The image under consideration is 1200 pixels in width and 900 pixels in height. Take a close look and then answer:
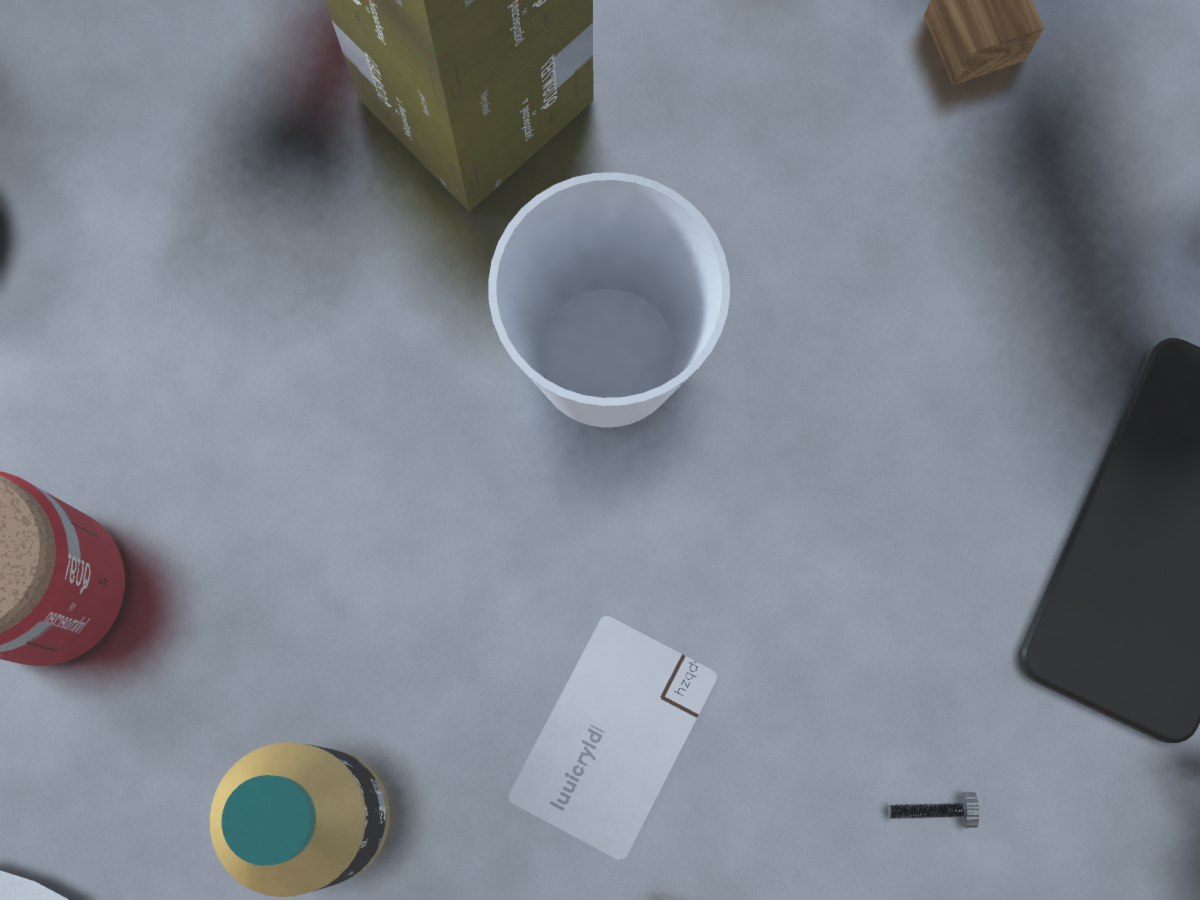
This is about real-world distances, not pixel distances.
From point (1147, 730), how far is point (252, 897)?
14.54 inches

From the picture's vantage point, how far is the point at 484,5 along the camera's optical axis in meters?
0.62

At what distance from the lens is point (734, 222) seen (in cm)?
79.2

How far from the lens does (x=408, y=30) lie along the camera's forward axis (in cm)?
63.0

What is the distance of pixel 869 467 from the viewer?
771 mm

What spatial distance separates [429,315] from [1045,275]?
0.27 m

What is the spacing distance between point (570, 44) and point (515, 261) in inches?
3.65

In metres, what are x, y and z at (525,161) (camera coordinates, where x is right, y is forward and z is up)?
(-0.032, 0.795, 0.126)

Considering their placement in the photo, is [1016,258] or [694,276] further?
[1016,258]

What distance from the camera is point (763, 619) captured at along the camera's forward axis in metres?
0.76

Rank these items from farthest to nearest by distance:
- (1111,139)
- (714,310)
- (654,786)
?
1. (1111,139)
2. (654,786)
3. (714,310)

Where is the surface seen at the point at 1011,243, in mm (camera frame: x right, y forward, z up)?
(178, 790, 89)

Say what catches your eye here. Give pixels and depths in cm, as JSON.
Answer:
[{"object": "bottle", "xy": [298, 818], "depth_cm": 61.6}, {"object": "bolt", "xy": [941, 810], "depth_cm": 73.5}]

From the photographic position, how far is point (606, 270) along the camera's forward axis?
0.76m

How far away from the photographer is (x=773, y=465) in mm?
771

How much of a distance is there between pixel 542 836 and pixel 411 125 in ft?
0.97

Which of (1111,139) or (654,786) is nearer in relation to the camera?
(654,786)

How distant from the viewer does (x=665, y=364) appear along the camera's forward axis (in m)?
0.78
